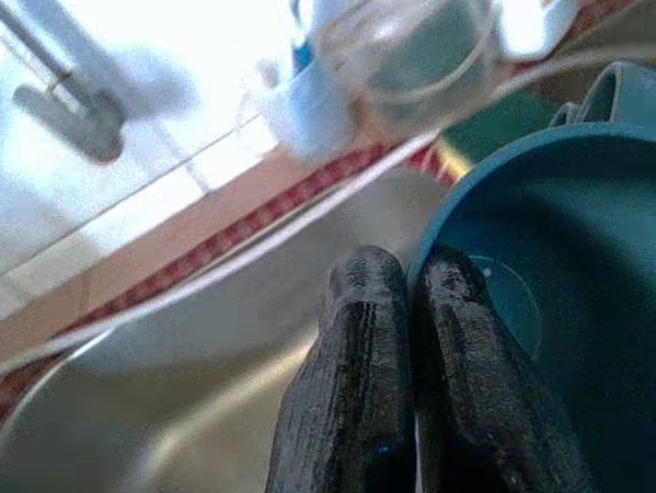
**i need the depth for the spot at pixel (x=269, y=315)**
44.9 centimetres

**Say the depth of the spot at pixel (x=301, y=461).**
5.1 centimetres

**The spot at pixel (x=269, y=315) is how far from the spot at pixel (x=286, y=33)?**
22.9 centimetres

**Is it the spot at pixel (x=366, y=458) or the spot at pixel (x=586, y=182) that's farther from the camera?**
The spot at pixel (x=586, y=182)

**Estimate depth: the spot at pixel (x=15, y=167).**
40.1 centimetres

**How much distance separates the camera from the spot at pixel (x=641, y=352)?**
10.7 centimetres

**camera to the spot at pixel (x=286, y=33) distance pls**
34.5 centimetres

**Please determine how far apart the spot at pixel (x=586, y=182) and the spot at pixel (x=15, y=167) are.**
41.8 centimetres

